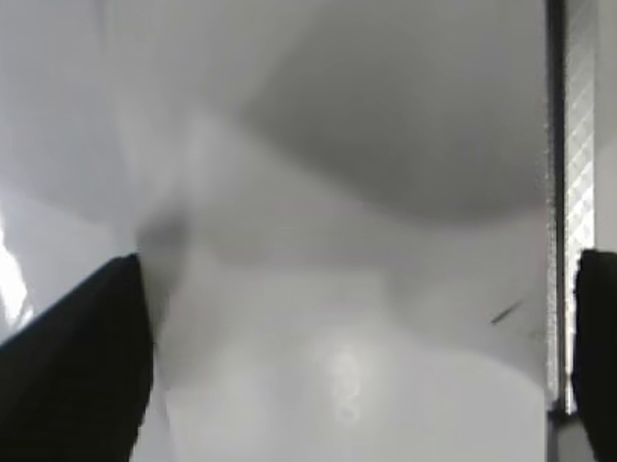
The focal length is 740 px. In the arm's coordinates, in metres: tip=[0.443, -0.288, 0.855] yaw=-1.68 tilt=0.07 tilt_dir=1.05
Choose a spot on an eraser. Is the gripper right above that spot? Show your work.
Eraser: pixel (335, 190)
Spot straight below the gripper: (360, 300)
Gap right in the image: about -0.003 m
Gap up in the image: about 0.024 m
Image right, in the arm's axes = (cos(yaw), sin(yaw)) = (cos(-1.68), sin(-1.68)) = (-0.109, -0.994)
Image up, in the arm's axes = (-sin(yaw), cos(yaw)) = (0.994, -0.109)
Move = gap right * image right + gap up * image up = -0.003 * (-0.109, -0.994) + 0.024 * (0.994, -0.109) = (0.024, 0.000) m
Target = tip + move = (0.443, -0.288) + (0.024, 0.000) = (0.467, -0.288) m
Length of the move = sqrt(0.024^2 + 0.000^2) = 0.024 m
Lined up (within 0.02 m)? 0.024 >= 0.02, so no
